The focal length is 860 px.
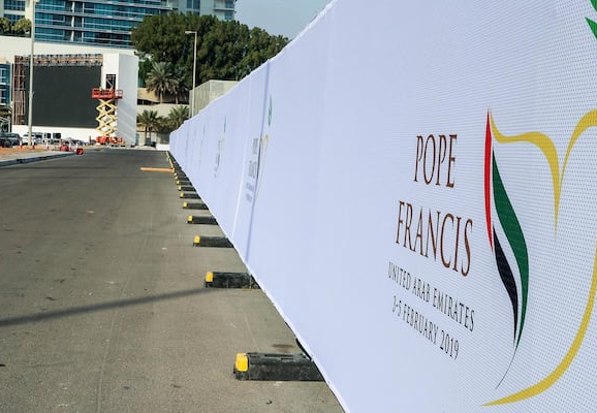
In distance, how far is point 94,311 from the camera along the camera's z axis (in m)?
8.21

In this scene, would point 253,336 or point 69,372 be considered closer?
point 69,372

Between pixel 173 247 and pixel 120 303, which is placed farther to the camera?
pixel 173 247

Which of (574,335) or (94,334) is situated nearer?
(574,335)

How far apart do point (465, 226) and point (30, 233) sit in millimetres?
12270

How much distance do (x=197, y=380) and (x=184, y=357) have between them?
0.65 metres

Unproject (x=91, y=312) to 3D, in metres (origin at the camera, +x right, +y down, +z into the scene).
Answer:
(-1.94, 0.99, 8.16)

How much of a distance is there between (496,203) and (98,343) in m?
4.88

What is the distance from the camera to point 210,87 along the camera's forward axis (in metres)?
24.8

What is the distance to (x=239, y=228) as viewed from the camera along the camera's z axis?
10726 mm

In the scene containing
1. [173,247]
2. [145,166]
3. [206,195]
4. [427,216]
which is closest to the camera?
[427,216]

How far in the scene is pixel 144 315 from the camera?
8189 millimetres

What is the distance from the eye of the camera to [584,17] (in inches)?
88.8

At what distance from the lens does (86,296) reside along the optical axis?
8.94 m

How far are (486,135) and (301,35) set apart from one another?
444cm

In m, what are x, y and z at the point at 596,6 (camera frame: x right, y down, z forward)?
(0.76, -0.51, 2.19)

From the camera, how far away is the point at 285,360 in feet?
20.2

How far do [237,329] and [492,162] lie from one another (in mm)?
5245

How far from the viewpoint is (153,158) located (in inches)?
2624

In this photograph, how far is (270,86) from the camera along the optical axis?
868cm

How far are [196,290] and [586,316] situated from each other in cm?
780

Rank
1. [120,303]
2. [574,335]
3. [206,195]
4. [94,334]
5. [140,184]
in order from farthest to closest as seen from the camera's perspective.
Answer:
1. [140,184]
2. [206,195]
3. [120,303]
4. [94,334]
5. [574,335]

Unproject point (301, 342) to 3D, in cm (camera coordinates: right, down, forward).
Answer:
(2, 98, 622)
